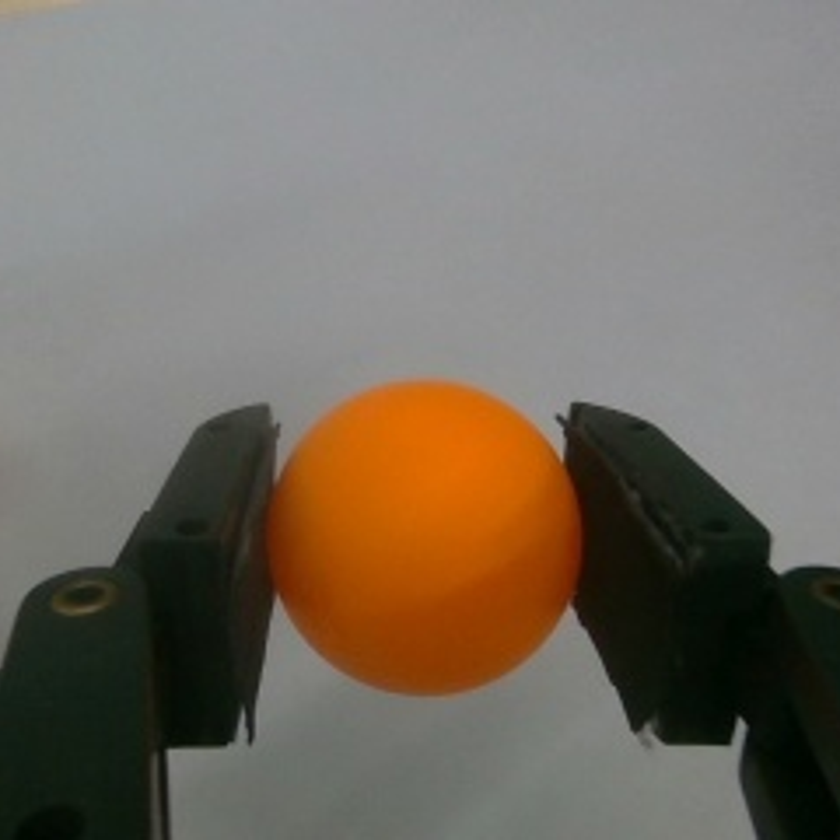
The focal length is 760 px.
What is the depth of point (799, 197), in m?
0.30
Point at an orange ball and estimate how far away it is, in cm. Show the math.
Pixel: (425, 537)
Endpoints: (315, 647), (535, 427)
Size in pixels = sqrt((535 - 315)^2 + (647 - 427)^2) = 311 px
True size: about 3.6 cm
Distance from the camera = focal length * true size / size in pixels = 760 * 3.6 / 311 = 8.8 cm
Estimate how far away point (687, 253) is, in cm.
27.7
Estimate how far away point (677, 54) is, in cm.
34.0
